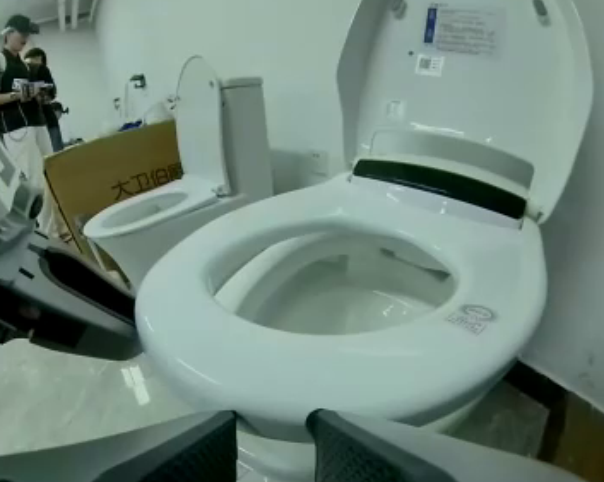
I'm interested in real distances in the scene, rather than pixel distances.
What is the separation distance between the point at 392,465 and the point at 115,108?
402.2 centimetres

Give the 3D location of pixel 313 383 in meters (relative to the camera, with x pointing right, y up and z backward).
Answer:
(0.007, -0.067, -0.111)

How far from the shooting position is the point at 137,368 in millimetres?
624

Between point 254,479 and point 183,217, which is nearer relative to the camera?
point 254,479

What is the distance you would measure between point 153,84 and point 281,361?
233.3 cm

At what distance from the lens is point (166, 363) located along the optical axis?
4.54 inches

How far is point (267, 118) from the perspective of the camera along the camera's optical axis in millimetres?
971

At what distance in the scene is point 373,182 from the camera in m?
0.460

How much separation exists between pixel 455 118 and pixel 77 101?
14.978 feet

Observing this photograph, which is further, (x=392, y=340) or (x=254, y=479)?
(x=254, y=479)

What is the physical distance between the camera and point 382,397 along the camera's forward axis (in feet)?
0.349

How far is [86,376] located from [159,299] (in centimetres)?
82.3

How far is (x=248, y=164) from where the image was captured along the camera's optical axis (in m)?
0.755

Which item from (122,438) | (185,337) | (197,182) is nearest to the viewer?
(122,438)

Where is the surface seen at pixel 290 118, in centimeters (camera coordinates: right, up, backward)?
(-3.6, 43.3, -89.4)

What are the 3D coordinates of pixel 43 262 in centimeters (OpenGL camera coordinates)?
(-16.7, -0.7, -12.2)

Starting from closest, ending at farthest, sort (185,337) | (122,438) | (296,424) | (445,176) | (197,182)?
(122,438) → (296,424) → (185,337) → (445,176) → (197,182)

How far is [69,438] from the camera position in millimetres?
400

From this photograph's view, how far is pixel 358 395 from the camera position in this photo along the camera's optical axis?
10.7 cm

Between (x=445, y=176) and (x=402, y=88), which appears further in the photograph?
(x=402, y=88)

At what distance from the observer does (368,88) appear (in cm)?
50.8

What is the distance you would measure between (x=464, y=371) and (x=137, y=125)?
1.337 metres

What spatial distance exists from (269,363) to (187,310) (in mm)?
62
